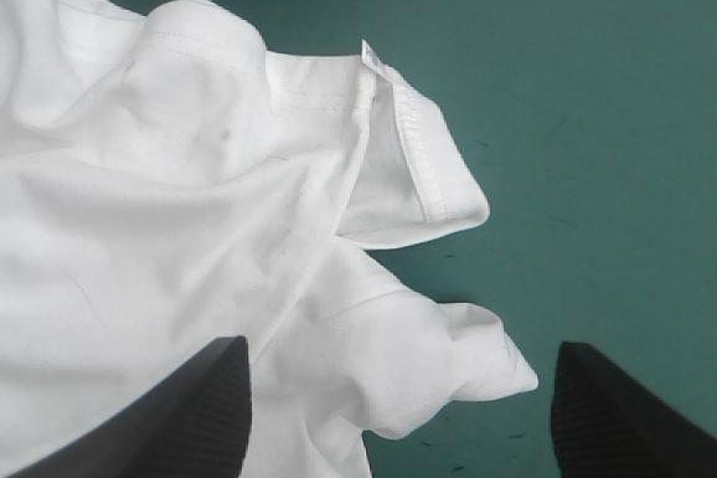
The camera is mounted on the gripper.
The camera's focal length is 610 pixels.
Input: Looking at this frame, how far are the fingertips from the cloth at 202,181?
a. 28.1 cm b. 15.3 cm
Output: b.
